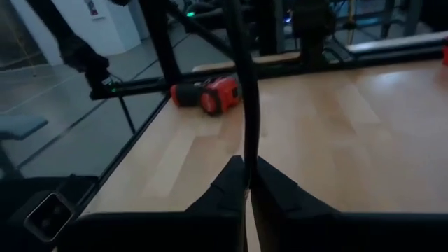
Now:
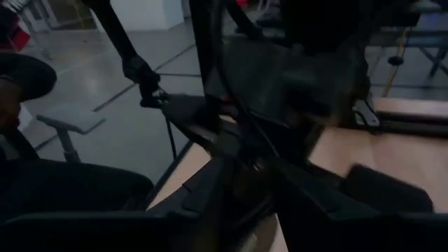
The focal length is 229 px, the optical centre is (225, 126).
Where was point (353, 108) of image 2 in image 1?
[325, 47]
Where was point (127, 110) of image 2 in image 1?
[90, 134]
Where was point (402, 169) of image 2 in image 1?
[391, 90]
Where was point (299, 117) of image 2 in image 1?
moved
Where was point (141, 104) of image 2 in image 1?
[92, 97]
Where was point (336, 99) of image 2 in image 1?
moved
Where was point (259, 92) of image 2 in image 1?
moved
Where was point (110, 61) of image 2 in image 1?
[66, 90]
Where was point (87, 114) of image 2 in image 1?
[24, 118]
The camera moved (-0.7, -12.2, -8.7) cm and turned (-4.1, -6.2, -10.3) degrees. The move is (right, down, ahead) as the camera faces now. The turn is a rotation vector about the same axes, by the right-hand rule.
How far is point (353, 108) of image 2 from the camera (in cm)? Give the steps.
Match in image 1: (325, 47)
Lens distortion: small
Without the rotation = (325, 47) rotated by (4.1, 6.2, 10.3) degrees = (375, 46)
Parallax in y = 46 − 108 = -62 px
Pixels from centre = 46 − 126 = -80 px
Depth = (focal length × move down − pixels from centre × move ahead) ÷ parallax = (229 × (-12.2) − (-80) × (-8.7)) ÷ (-62) = (-2793.8 − 696) ÷ (-62) = -3489.8 ÷ (-62) = 56.3 cm
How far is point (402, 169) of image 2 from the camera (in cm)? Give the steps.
Match in image 1: (391, 90)
Lens distortion: small
Without the rotation = (391, 90) rotated by (4.1, 6.2, 10.3) degrees = (440, 105)
Parallax in y = 105 − 169 = -64 px
Pixels from centre = 105 − 126 = -21 px
Depth = (focal length × move down − pixels from centre × move ahead) ÷ parallax = (229 × (-12.2) − (-21) × (-8.7)) ÷ (-64) = (-2793.8 − 182.7) ÷ (-64) = -2976.5 ÷ (-64) = 46.5 cm
